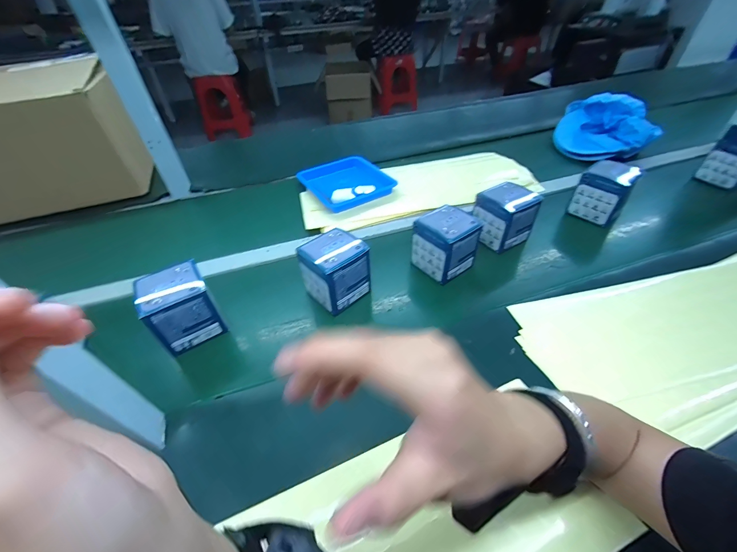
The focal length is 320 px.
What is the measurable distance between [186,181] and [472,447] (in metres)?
0.826

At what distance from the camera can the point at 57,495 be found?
0.076 meters

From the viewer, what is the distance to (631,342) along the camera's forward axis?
63.4 centimetres

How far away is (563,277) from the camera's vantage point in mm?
561

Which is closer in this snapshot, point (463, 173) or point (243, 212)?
point (243, 212)

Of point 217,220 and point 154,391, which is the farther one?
point 217,220

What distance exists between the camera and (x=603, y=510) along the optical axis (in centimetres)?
29.8

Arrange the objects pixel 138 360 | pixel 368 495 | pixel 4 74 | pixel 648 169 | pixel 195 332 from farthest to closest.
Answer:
pixel 648 169
pixel 4 74
pixel 138 360
pixel 195 332
pixel 368 495

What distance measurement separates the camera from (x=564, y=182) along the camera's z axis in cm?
72.4

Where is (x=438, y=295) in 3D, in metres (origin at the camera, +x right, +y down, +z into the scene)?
(0.131, 0.037, 0.589)

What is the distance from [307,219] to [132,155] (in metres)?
0.437

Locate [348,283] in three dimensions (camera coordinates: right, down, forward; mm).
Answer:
(-30, 12, 473)

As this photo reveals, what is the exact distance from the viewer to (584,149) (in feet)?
2.732

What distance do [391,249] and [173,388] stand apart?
0.459 meters

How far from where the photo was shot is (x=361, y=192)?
69.9cm

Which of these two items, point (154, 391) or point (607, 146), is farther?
point (607, 146)

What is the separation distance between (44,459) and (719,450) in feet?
2.043

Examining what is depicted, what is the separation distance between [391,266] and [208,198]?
1.594ft

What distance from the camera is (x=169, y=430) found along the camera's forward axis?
1.213 feet

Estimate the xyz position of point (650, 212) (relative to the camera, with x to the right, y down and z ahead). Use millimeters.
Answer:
(830, -187, 932)

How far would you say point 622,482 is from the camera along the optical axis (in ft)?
0.886

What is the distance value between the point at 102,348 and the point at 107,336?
0.019 metres

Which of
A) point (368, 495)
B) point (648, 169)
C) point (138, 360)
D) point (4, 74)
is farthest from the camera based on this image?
point (648, 169)
